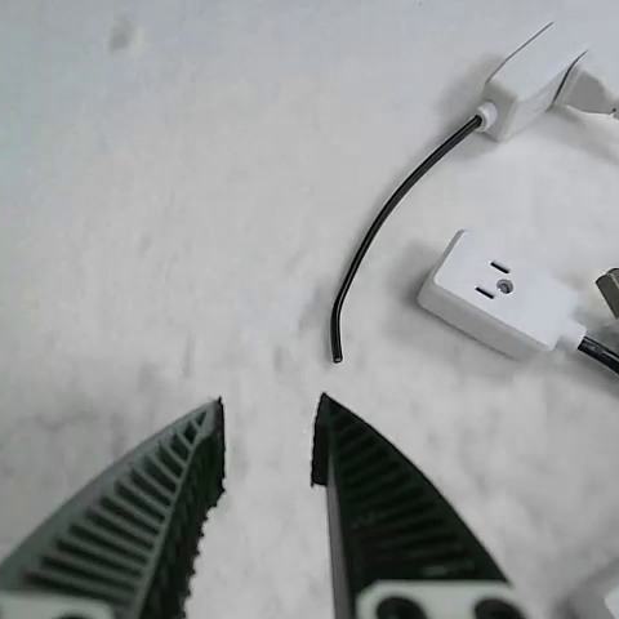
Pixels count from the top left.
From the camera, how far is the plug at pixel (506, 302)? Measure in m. 0.207 metres
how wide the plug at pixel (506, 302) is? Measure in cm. 3.2 centimetres
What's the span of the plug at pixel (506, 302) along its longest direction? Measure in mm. 55 millimetres
